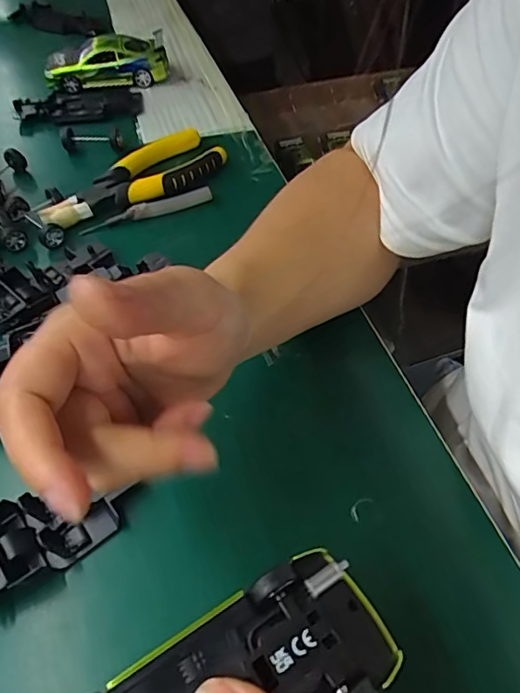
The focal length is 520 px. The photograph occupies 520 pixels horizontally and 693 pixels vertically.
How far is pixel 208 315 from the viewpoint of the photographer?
0.612 ft

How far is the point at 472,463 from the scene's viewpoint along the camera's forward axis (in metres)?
0.358

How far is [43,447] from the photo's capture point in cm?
15.5

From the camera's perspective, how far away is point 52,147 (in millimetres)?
483

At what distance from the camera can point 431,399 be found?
467 millimetres

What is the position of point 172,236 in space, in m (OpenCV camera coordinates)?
(-0.071, -0.088, 0.419)

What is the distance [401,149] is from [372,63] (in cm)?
148.6

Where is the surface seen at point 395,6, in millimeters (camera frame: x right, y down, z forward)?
(395, -990, 1516)

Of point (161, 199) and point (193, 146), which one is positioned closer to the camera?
point (161, 199)

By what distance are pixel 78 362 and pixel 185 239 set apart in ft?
0.831

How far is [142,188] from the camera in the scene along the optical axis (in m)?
0.429

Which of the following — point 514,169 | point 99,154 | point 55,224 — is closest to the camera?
point 514,169

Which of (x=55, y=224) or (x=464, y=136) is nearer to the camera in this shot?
(x=464, y=136)

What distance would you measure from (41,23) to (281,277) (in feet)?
1.881

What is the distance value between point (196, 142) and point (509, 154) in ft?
1.067

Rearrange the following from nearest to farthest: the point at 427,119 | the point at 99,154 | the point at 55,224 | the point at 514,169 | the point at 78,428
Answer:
the point at 78,428 < the point at 514,169 < the point at 427,119 < the point at 55,224 < the point at 99,154

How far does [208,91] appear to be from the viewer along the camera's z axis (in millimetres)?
544

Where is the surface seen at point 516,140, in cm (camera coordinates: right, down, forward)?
(11.8, -9.5, 24.0)

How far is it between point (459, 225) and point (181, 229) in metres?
0.220

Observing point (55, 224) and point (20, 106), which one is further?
point (20, 106)

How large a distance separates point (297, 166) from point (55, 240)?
50.8cm

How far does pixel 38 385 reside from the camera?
166 millimetres

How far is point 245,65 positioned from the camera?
1010mm
